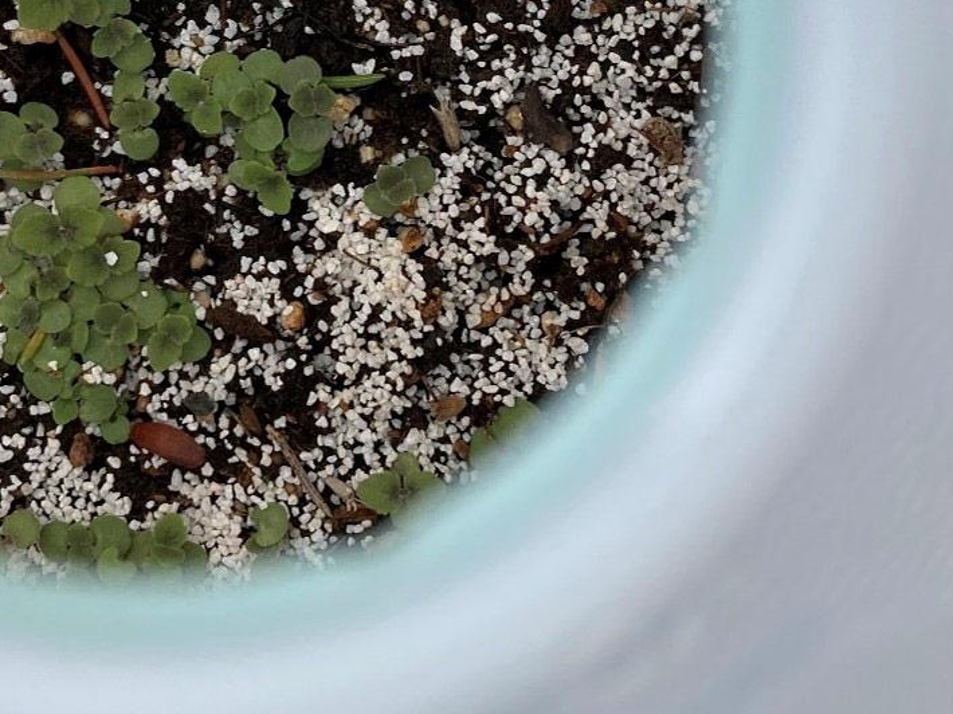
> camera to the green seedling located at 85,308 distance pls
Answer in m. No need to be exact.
0.22 m
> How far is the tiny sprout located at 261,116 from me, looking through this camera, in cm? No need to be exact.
22 cm
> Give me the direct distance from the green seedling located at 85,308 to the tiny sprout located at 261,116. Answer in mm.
21 mm
